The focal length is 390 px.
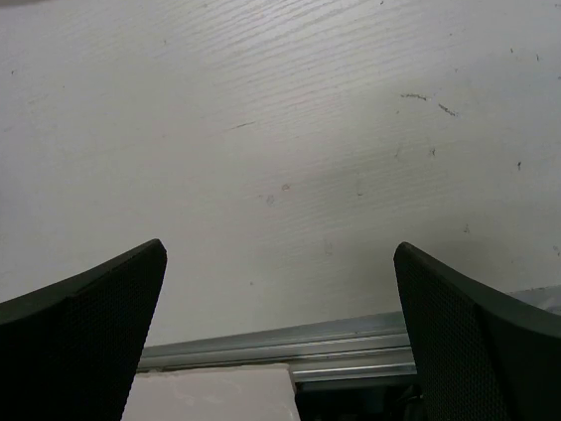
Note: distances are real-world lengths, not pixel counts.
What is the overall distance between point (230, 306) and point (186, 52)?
18.9 cm

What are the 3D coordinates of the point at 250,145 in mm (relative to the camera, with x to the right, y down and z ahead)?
(-20, -45, 268)

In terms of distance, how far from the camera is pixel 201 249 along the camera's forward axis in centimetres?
30.1

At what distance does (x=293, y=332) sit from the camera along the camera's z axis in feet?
0.98

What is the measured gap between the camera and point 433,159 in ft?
0.79

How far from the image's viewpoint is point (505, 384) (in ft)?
0.23

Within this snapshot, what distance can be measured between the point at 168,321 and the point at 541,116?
30.7 centimetres

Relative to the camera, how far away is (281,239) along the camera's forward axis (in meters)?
0.28

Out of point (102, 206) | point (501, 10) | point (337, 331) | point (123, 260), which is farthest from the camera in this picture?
point (102, 206)

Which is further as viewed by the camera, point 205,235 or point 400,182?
point 205,235

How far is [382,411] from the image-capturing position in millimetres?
294

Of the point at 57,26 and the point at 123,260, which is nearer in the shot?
the point at 123,260

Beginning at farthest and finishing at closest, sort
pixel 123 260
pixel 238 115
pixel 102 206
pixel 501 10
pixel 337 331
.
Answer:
pixel 102 206, pixel 337 331, pixel 238 115, pixel 501 10, pixel 123 260

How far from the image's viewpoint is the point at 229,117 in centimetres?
26.7

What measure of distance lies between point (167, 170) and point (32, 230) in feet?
0.48

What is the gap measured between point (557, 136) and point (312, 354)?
0.22 m

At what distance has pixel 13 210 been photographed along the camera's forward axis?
1.114 ft

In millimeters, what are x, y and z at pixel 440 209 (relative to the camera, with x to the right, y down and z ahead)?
(103, -1, 246)

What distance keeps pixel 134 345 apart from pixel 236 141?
17.2cm

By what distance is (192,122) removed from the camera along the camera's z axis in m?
0.28

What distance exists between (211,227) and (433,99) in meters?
0.18

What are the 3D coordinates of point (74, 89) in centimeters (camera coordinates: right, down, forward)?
(-15.3, -9.0, 29.2)
